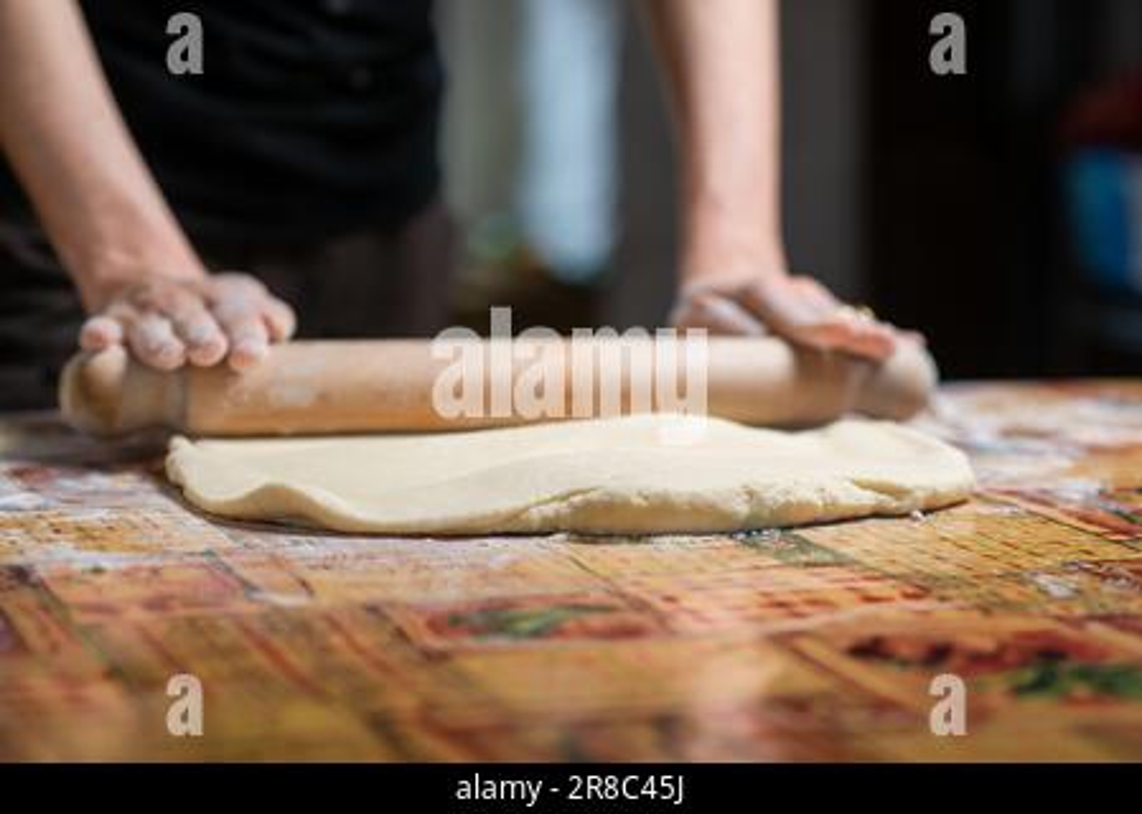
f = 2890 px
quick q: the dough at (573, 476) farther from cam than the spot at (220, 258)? no
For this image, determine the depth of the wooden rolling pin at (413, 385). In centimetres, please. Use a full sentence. Measured from the camera, the wooden rolling pin at (413, 385) is 140.4 cm away.
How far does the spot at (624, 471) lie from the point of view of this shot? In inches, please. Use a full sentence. The spot at (624, 471) has a depth from the camera of 49.9 in.
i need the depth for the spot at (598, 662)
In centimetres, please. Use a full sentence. The distance between the lens and the spot at (598, 662) is 106.8 cm.
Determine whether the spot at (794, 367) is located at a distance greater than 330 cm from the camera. no
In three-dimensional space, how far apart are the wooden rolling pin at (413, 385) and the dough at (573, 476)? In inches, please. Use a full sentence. Taking depth into account, the wooden rolling pin at (413, 385) and the dough at (573, 476) are 6.6 in apart.
